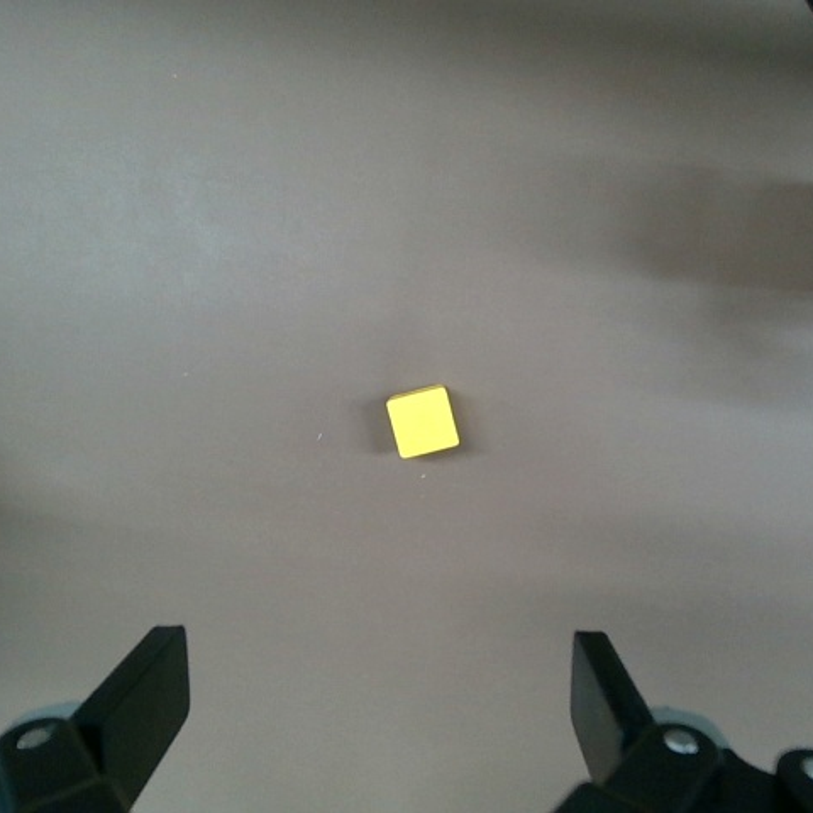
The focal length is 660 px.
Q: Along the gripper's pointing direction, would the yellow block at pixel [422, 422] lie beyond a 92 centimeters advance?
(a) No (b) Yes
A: a
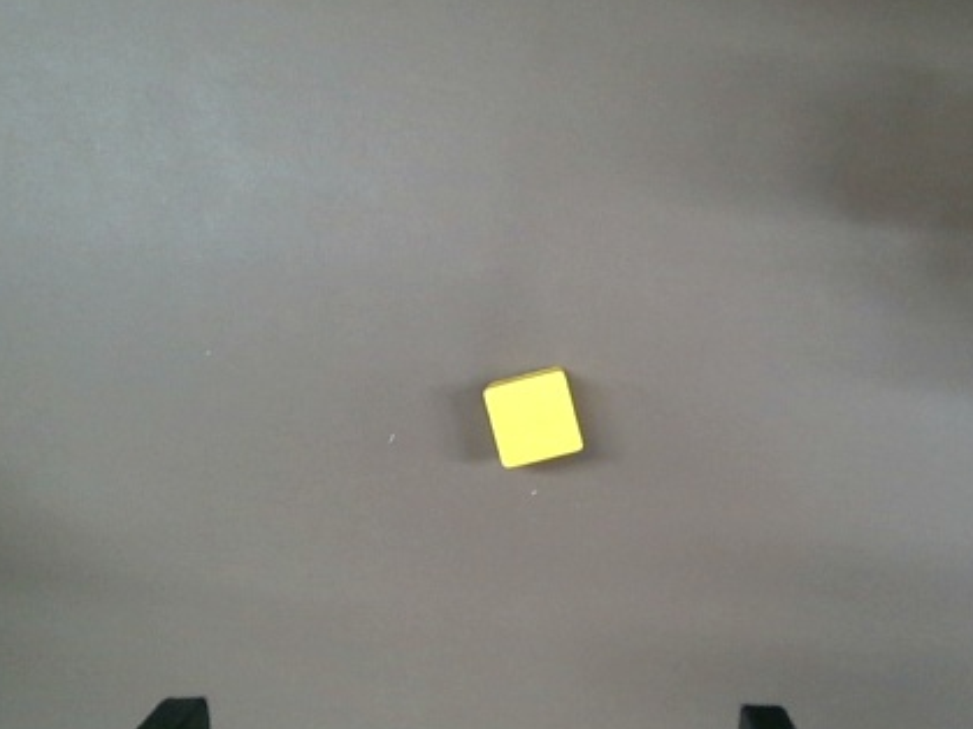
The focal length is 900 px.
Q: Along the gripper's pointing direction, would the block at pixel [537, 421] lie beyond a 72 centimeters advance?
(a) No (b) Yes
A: a
